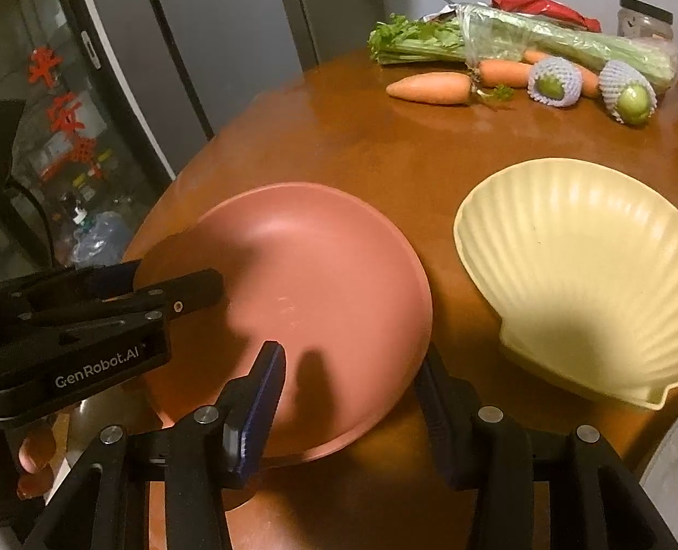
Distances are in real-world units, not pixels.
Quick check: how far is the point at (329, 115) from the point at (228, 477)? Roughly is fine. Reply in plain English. Around 33 centimeters.
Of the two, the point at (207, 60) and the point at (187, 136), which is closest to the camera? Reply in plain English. the point at (207, 60)
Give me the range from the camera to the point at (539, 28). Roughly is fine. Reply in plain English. That's 24 centimeters.
